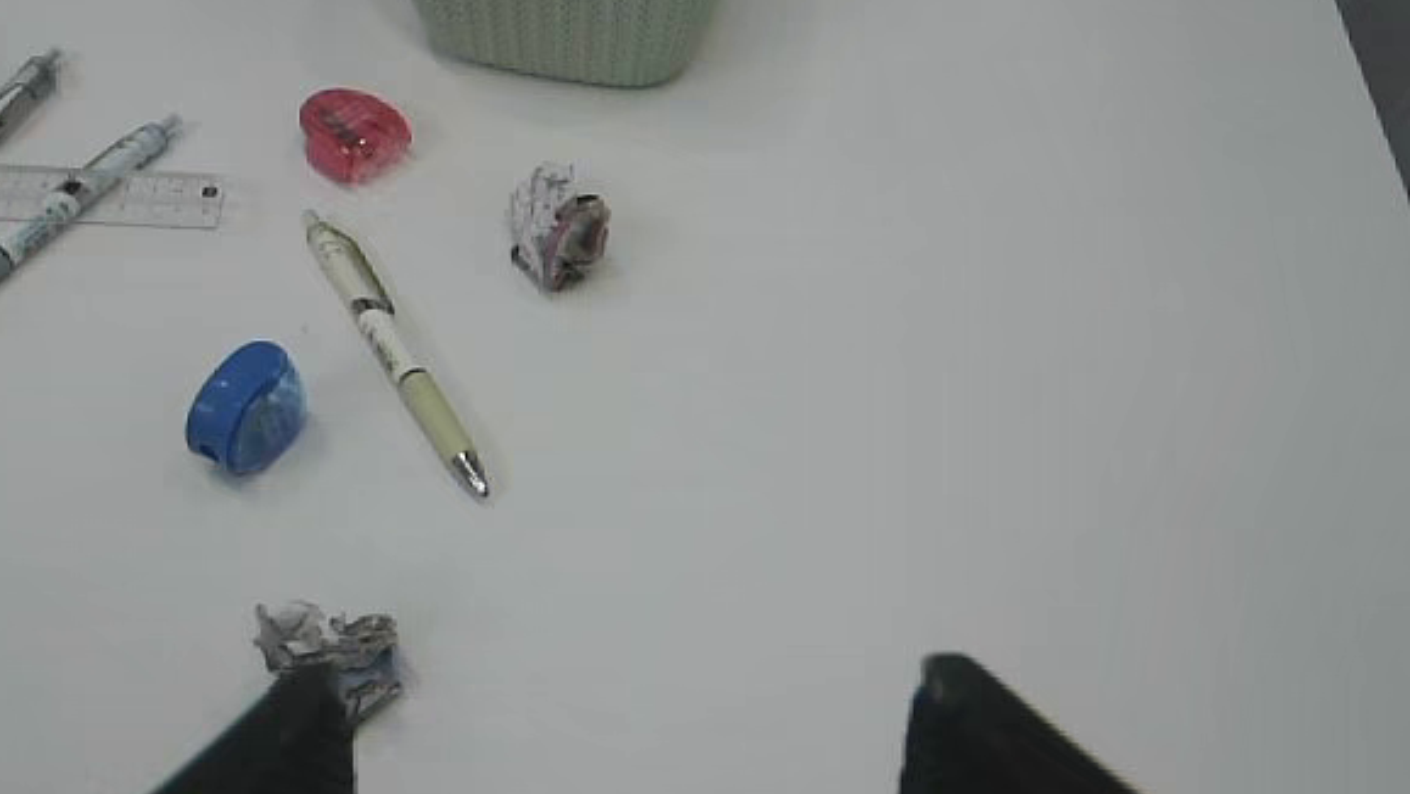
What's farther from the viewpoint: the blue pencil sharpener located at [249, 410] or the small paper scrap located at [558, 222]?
The small paper scrap.
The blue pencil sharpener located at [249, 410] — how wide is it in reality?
1.5 inches.
